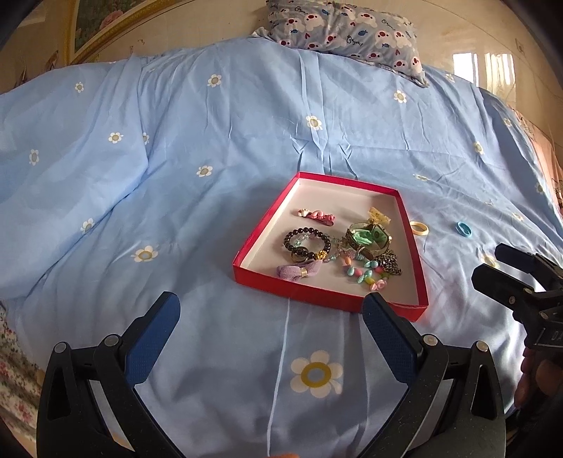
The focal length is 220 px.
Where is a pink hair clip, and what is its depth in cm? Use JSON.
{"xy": [317, 215], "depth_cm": 33.3}
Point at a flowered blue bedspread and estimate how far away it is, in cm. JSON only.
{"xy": [139, 172], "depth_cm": 57.7}
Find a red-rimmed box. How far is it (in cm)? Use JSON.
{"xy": [348, 199], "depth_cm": 39.5}
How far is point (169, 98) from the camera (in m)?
0.562
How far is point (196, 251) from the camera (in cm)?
31.8
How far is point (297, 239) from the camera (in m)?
0.299
